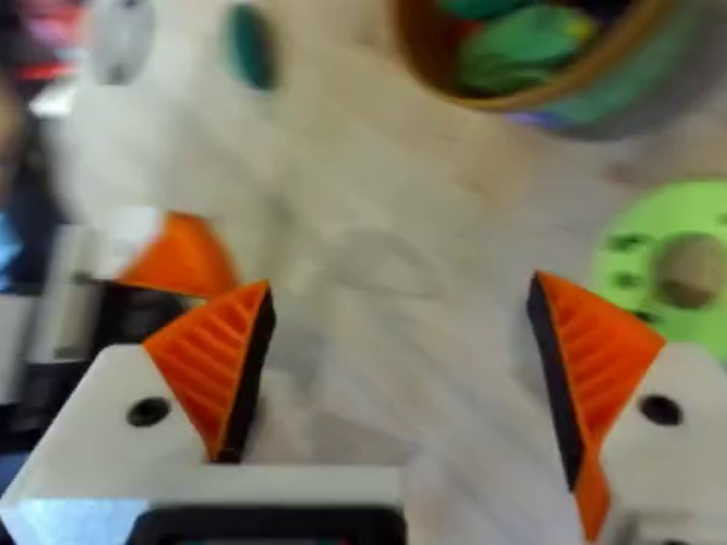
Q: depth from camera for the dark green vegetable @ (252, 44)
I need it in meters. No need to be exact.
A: 0.49m.
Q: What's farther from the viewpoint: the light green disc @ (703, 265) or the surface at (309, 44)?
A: The surface at (309, 44).
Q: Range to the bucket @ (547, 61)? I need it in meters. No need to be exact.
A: 0.23m.
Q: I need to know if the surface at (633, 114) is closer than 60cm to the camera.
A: Yes.
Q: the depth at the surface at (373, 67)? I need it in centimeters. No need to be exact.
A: 42cm.
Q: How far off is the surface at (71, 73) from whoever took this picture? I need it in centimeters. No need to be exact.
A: 79cm.
